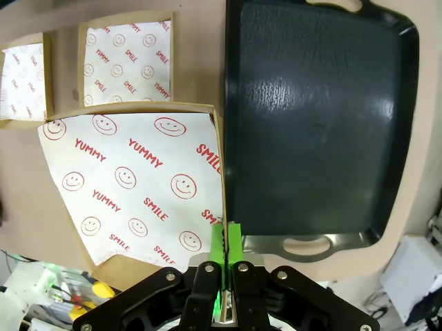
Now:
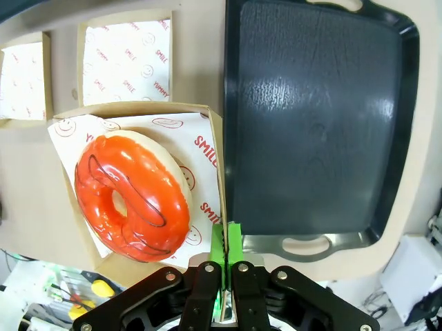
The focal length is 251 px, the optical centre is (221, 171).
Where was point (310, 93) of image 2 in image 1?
[310, 93]
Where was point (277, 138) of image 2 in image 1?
[278, 138]
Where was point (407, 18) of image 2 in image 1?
[406, 19]
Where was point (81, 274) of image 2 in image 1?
[82, 275]
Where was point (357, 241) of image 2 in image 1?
[357, 241]
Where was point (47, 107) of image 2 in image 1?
[48, 108]
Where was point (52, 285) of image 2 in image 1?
[52, 286]
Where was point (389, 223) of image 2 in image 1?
[389, 223]
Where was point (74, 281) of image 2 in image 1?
[74, 281]
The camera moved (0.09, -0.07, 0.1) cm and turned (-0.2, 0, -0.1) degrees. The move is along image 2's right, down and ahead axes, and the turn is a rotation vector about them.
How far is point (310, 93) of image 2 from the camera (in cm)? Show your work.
Same point in image 1: (310, 93)
Lens distortion: too large to triangulate
Depth ≈ 31.0 cm
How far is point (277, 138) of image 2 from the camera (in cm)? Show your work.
Same point in image 1: (278, 138)
Lens distortion: small
Corrected for the turn = (278, 138) rotated by (0.2, 0, 0.1) degrees = (278, 137)
Shift in x = 278 - 277 = 1 px, too small to triangulate
Depth ≈ 33.4 cm
